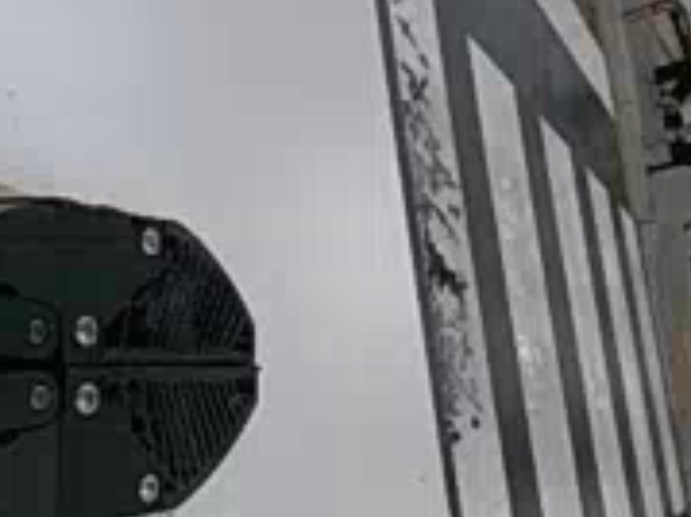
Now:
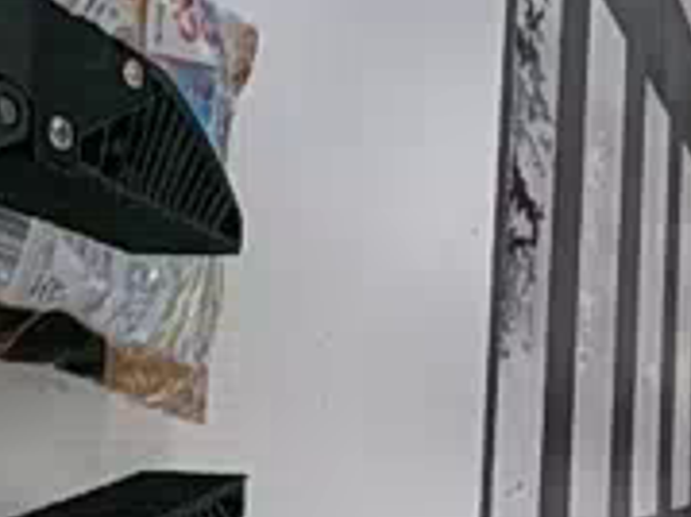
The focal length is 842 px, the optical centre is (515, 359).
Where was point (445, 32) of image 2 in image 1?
[340, 268]
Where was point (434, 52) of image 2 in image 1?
[331, 300]
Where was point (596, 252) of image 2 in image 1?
[525, 303]
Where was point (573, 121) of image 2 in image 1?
[476, 180]
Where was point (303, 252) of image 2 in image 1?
out of view
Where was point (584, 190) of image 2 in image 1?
[501, 244]
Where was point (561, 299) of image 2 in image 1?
[500, 360]
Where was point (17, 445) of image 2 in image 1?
out of view
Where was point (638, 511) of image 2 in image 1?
out of view
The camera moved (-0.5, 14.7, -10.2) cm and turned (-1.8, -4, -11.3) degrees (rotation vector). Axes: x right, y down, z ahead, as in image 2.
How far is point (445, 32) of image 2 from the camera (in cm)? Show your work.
Match in image 1: (340, 268)
Lens distortion: small
Corrected for the turn = (340, 268) rotated by (1.8, 4, 11.3) degrees = (423, 216)
Parallax in y = 216 − 32 = 184 px
Pixels from centre = 216 − 359 = -143 px
Depth = (focal length × move down − pixels from centre × move ahead) ÷ parallax = (842 × 14.7 − (-143) × (-10.2)) ÷ 184 = (12377.4 − 1458.6) ÷ 184 = 10918.8 ÷ 184 = 59.3 cm
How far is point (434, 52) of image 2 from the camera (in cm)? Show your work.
Match in image 1: (331, 300)
Lens distortion: small
Corrected for the turn = (331, 300) rotated by (1.8, 4, 11.3) degrees = (408, 245)
Parallax in y = 245 − 52 = 193 px
Pixels from centre = 245 − 359 = -114 px
Depth = (focal length × move down − pixels from centre × move ahead) ÷ parallax = (842 × 14.7 − (-114) × (-10.2)) ÷ 193 = (12377.4 − 1162.8) ÷ 193 = 11214.6 ÷ 193 = 58.1 cm
